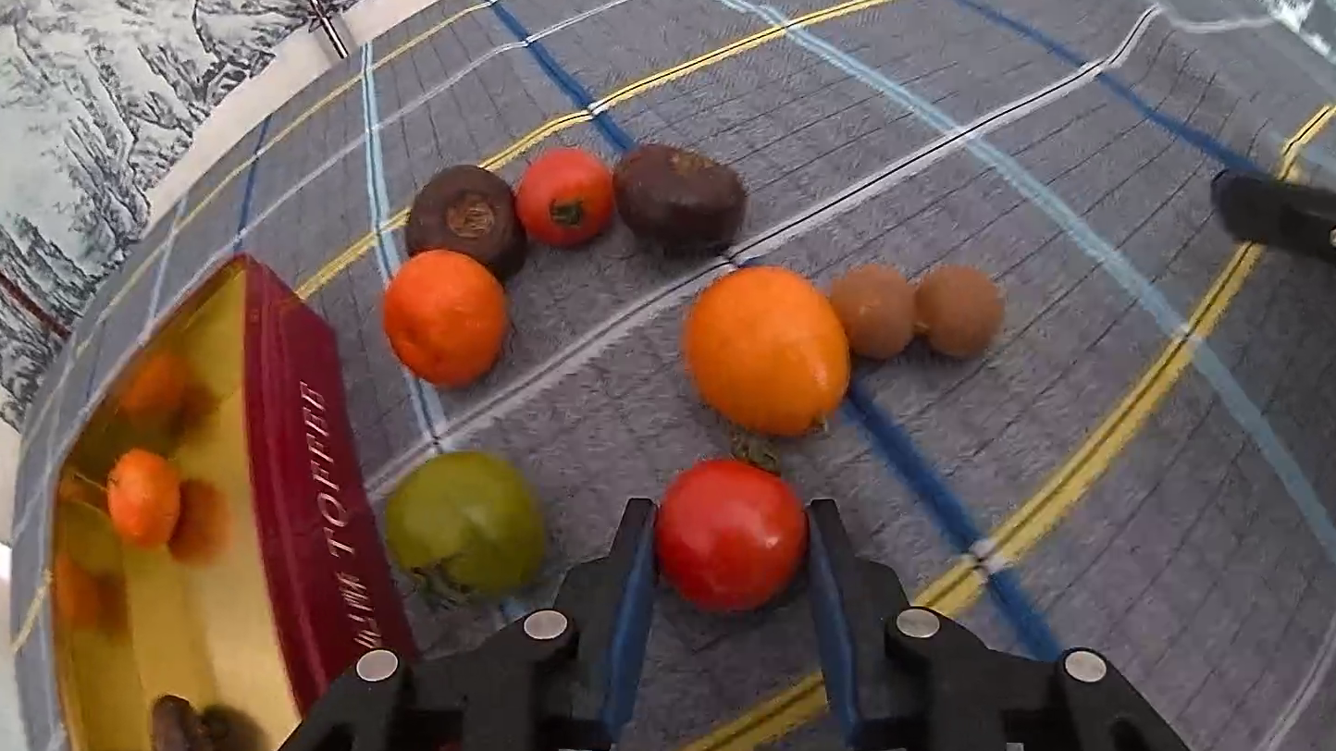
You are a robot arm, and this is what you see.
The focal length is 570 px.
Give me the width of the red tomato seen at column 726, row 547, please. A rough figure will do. Approximately 3 centimeters.
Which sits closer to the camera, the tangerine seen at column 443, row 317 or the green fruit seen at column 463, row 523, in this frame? The green fruit.
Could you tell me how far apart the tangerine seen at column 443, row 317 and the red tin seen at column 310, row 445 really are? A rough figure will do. Approximately 6 centimeters.
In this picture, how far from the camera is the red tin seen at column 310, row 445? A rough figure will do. Approximately 13 centimeters.
